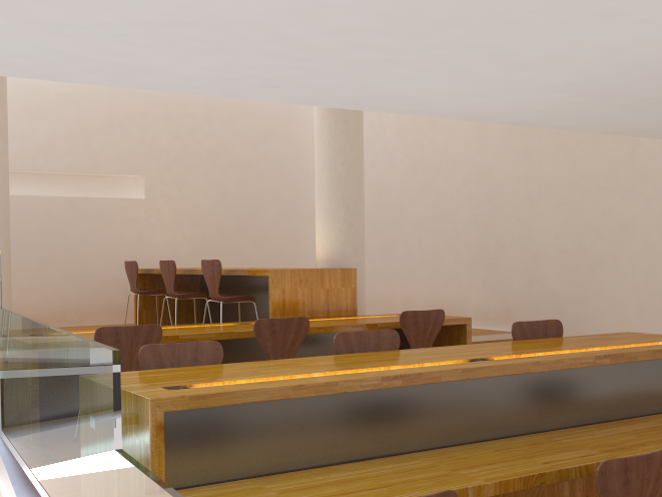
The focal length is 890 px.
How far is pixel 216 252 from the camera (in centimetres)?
1042

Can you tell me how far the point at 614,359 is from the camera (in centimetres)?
403

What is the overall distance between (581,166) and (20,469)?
192 inches

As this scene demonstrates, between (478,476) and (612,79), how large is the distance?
2326 mm

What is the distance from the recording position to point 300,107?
1102 cm

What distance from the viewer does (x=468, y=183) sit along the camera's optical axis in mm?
8633

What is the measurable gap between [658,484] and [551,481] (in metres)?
0.36

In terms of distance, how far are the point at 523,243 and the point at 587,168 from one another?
0.98 meters

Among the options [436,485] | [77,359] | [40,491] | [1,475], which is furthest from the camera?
[1,475]

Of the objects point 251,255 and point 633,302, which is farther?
point 251,255

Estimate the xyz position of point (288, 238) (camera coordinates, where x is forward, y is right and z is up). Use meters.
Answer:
(10.90, -0.51, 0.11)

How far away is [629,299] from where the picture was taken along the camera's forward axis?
693 cm

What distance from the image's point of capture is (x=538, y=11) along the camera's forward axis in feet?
2.23

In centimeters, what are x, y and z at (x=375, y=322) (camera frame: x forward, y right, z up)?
(629, 31, -52)

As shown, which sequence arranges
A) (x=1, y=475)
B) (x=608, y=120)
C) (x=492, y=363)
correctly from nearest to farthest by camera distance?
1. (x=608, y=120)
2. (x=492, y=363)
3. (x=1, y=475)

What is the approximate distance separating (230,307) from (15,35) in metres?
8.39

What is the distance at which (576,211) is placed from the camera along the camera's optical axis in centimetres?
742

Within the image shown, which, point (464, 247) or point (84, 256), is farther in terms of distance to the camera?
point (84, 256)

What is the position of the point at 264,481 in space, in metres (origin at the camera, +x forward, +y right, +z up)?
(3.03, -0.23, -0.80)

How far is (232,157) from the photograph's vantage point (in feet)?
34.6

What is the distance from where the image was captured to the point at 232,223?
34.5ft

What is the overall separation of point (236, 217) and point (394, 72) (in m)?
9.73

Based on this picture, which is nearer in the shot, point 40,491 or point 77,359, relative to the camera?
point 77,359
